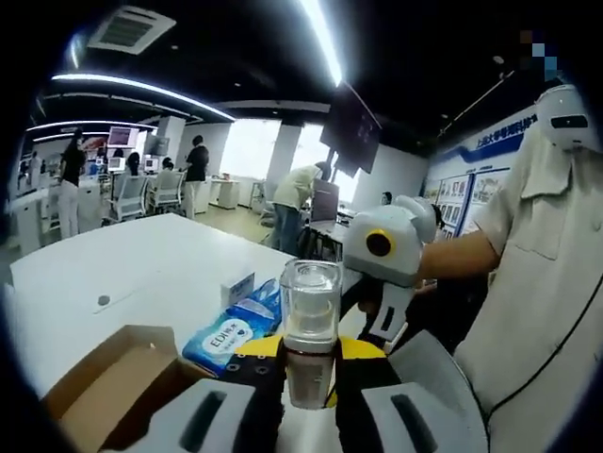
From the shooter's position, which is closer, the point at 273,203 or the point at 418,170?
the point at 273,203

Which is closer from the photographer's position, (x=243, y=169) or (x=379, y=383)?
(x=379, y=383)

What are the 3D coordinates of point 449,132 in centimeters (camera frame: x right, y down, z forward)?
(247.9, -203.4, 244.8)

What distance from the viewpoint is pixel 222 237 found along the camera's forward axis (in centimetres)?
85.1

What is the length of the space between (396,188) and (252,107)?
3.707 metres

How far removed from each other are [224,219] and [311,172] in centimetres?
229.4

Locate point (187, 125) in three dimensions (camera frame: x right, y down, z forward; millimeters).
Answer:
(-3763, -3667, 4324)

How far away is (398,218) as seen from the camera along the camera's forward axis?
0.507ft

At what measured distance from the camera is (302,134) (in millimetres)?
4098

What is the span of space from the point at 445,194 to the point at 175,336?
3442 millimetres

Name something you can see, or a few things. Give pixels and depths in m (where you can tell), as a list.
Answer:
- white table (161, 264): 0.500 m
- clear cap (311, 302)
- beige shirt (537, 283)

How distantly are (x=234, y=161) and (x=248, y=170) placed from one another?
48.9cm

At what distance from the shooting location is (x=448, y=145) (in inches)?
100.16

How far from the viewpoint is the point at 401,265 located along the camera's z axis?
0.158m

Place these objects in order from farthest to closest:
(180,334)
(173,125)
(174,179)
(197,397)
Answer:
(173,125)
(174,179)
(180,334)
(197,397)

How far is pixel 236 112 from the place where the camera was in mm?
3926

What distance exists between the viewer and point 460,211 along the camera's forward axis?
200.5 centimetres

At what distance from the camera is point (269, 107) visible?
345.4 centimetres
